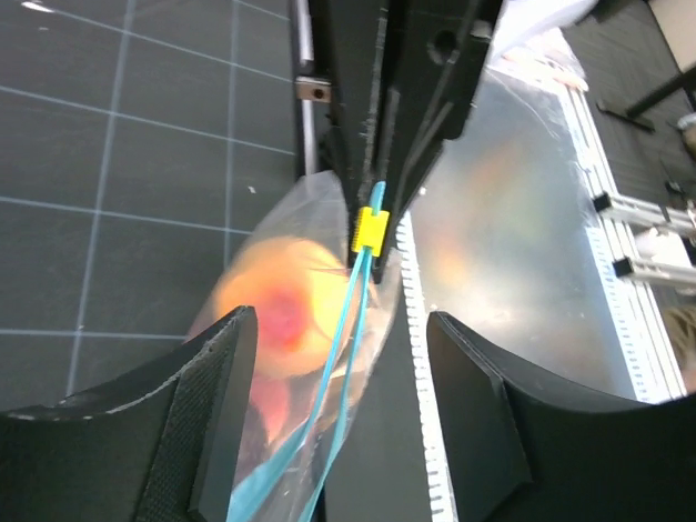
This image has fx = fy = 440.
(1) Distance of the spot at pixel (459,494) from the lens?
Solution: About 4.3 in
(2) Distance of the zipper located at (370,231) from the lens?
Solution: About 5.8 in
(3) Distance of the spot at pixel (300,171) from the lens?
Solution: About 18.7 in
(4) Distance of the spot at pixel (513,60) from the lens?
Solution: About 30.4 in
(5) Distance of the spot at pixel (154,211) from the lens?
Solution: About 15.2 in
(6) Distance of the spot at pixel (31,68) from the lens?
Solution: About 15.2 in
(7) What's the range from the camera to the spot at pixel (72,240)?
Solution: About 13.7 in
